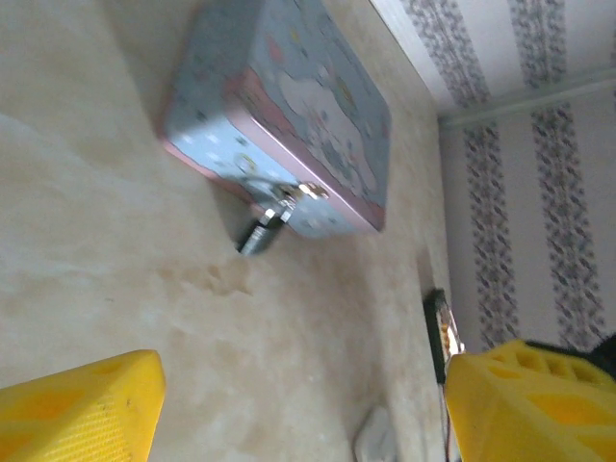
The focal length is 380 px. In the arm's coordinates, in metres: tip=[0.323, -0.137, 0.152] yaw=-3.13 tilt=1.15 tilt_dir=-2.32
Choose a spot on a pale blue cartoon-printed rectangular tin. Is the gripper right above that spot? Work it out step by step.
Pale blue cartoon-printed rectangular tin: at (274, 105)
Where the gripper would land: (47, 354)
Offset right in the picture ~ 0.058 m
Offset up in the picture ~ 0.129 m
Picture right, in the arm's axes = (cos(yaw), sin(yaw)) = (cos(-3.13), sin(-3.13)) = (-1.000, -0.012)
Picture up, in the arm's axes = (-sin(yaw), cos(yaw)) = (0.012, -1.000)
Move = offset right * picture right + offset up * picture up = 0.058 * (-1.000, -0.012) + 0.129 * (0.012, -1.000) = (-0.056, -0.130) m
Target = tip + move = (0.323, -0.137) + (-0.056, -0.130) = (0.267, -0.267) m
Distance to move = sqrt((-0.056)**2 + (-0.130)**2) = 0.142 m
Lined up (within 0.02 m)? 0.142 >= 0.02, so no
